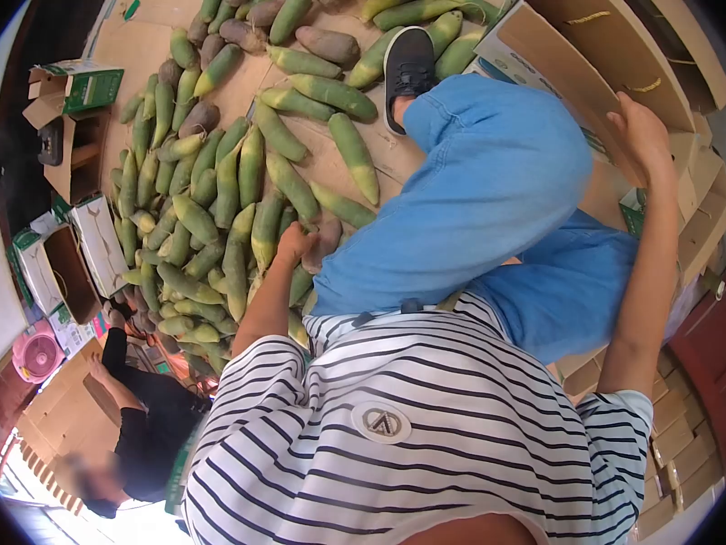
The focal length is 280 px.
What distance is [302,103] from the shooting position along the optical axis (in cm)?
51.7

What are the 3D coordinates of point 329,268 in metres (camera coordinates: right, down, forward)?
(-0.046, -0.006, 0.380)

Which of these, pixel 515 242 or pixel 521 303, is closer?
pixel 515 242

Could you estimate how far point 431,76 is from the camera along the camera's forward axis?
0.43m

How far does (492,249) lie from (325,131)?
526 mm

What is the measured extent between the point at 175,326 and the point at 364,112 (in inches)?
29.82

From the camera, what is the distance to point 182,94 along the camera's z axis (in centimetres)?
51.2

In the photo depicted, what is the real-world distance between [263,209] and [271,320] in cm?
32.8

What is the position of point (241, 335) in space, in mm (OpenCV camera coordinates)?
(-162, 84, 341)

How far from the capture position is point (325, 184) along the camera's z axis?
647mm

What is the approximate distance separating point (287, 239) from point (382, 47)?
0.46m

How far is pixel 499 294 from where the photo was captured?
399mm

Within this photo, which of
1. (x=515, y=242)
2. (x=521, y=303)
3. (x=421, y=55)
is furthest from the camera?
(x=421, y=55)

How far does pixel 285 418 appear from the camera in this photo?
167 millimetres

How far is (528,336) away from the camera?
354 mm

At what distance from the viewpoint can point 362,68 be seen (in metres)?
0.47

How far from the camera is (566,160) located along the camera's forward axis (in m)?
0.14

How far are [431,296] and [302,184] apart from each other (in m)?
0.46

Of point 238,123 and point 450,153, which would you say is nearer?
point 450,153

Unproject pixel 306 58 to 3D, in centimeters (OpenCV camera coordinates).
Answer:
(-12.1, -45.8, 46.3)

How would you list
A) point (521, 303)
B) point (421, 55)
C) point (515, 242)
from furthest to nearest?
1. point (421, 55)
2. point (521, 303)
3. point (515, 242)

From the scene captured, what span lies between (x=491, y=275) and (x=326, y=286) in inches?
10.35
